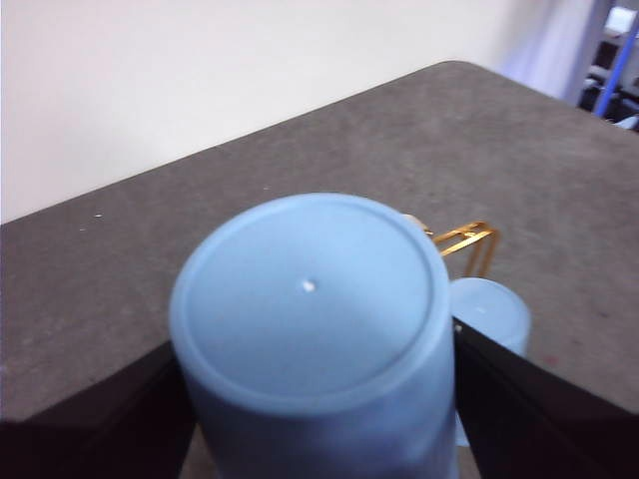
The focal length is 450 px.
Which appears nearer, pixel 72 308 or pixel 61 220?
pixel 72 308

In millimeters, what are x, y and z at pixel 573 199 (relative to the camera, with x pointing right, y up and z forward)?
(333, 56, 615)

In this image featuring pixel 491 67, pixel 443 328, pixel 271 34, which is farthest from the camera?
pixel 491 67

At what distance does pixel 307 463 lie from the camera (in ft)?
0.265

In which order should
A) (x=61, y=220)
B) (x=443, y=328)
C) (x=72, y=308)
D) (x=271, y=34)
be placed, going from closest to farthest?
(x=443, y=328), (x=72, y=308), (x=61, y=220), (x=271, y=34)

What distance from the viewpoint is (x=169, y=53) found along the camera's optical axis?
56.7 centimetres

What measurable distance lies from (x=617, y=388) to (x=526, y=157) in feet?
1.233

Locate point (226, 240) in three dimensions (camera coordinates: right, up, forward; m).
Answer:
(-0.022, 0.000, 0.100)

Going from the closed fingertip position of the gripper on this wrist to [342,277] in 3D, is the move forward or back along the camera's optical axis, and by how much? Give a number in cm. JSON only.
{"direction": "back", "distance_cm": 4.2}

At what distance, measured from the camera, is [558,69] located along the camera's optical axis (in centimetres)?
117.4

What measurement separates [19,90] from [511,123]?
27.18 inches

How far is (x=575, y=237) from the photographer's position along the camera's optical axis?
22.10 inches

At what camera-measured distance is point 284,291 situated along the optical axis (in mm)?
90

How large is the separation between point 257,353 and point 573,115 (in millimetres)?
845

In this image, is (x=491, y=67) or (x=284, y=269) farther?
(x=491, y=67)

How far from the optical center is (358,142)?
71.3cm

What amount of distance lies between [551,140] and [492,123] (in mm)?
94

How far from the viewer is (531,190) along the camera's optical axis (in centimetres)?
62.9

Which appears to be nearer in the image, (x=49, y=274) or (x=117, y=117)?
(x=49, y=274)

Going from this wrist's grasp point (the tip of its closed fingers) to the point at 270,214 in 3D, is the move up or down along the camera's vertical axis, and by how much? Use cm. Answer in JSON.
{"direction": "up", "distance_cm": 3.3}

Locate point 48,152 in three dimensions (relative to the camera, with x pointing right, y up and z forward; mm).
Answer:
(-336, 106, 550)

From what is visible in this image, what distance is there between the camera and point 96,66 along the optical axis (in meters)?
0.525

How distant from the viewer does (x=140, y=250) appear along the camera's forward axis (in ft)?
1.786

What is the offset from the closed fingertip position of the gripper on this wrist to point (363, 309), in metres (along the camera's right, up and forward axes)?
(0.007, 0.014, -0.047)

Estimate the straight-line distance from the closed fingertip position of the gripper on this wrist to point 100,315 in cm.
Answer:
42.3

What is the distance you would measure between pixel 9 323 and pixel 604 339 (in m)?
0.607

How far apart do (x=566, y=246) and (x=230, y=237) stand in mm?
546
